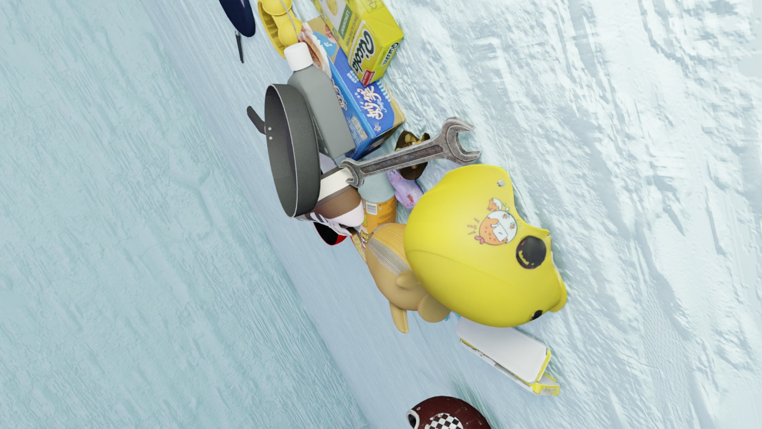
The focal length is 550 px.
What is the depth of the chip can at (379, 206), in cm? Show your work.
Edges: (364, 179), (367, 240)
Real size across the view ≈ 12.0 cm
Apparent size = sqrt((367 - 364)^2 + (240 - 179)^2) = 61 px
Distance = focal length * real size / apparent size = 550 * 12.0 / 61 = 108.2 cm
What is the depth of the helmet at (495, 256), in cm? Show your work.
Edges: (455, 168), (555, 312)
Real size across the view ≈ 23.3 cm
Apparent size = sqrt((555 - 455)^2 + (312 - 168)^2) = 175 px
Distance = focal length * real size / apparent size = 550 * 23.3 / 175 = 73.2 cm
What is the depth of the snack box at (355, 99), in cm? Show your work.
Edges: (319, 16), (374, 151)
Real size across the view ≈ 23.8 cm
Apparent size = sqrt((374 - 319)^2 + (151 - 16)^2) = 146 px
Distance = focal length * real size / apparent size = 550 * 23.8 / 146 = 89.7 cm
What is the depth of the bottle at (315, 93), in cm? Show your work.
Edges: (292, 45), (344, 155)
Real size across the view ≈ 19.0 cm
Apparent size = sqrt((344 - 292)^2 + (155 - 45)^2) = 122 px
Distance = focal length * real size / apparent size = 550 * 19.0 / 122 = 85.7 cm
